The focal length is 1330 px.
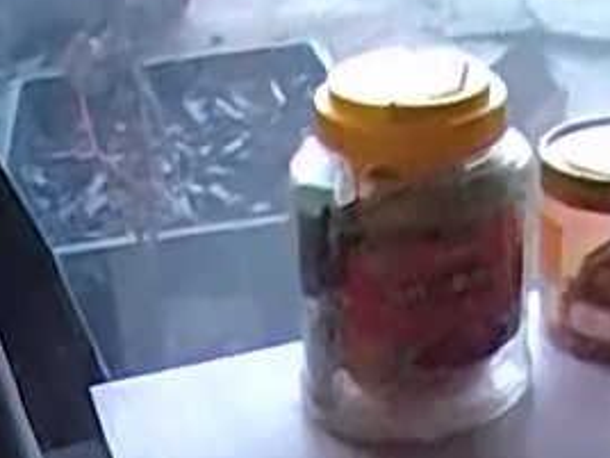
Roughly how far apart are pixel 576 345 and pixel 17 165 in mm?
889

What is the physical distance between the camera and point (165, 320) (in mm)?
1280

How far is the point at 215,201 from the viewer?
1424 millimetres

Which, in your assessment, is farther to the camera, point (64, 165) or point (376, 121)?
point (64, 165)

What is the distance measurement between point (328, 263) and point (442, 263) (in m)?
0.054

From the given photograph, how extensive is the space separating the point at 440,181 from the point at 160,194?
0.749m

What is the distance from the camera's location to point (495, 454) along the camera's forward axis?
0.642m

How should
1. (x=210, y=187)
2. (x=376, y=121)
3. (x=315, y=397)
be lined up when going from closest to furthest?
(x=376, y=121) → (x=315, y=397) → (x=210, y=187)

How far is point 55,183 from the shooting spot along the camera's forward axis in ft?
4.792

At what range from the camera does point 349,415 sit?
2.156 ft

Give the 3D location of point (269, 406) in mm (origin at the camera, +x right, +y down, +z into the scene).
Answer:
(-18, 92, 682)

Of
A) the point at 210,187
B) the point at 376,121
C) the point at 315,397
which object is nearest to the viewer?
the point at 376,121

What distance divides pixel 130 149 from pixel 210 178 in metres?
0.239

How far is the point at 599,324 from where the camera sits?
70.1 cm

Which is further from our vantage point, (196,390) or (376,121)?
(196,390)

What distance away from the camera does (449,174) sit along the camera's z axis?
1.944 ft

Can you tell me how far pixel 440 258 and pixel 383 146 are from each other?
0.059 meters

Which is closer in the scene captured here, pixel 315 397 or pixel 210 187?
pixel 315 397

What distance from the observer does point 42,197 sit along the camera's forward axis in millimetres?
1474

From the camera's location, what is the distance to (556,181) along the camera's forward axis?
69.3 cm

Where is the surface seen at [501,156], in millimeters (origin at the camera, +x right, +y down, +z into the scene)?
(88, -32, 599)

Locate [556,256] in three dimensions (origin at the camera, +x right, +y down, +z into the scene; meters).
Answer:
(0.131, 0.014, 0.697)

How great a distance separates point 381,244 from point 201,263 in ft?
2.115
